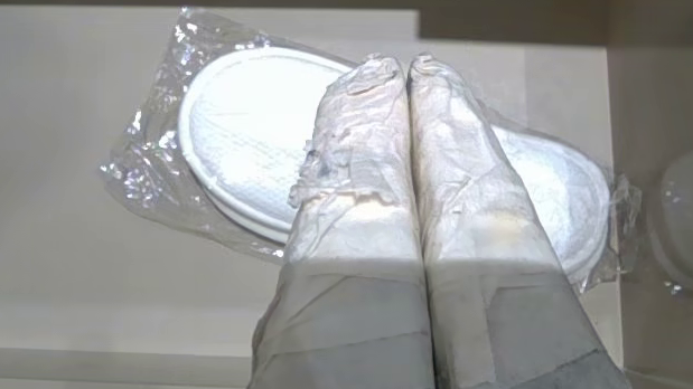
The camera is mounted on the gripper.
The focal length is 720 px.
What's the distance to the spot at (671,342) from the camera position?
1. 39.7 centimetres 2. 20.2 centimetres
1
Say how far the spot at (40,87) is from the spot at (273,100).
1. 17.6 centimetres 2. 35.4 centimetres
1
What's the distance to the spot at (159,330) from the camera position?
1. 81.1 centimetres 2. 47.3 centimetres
2
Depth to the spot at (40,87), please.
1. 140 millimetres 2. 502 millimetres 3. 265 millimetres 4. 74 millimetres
2
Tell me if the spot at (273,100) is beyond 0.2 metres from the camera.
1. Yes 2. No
1
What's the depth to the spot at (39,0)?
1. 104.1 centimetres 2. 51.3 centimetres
2
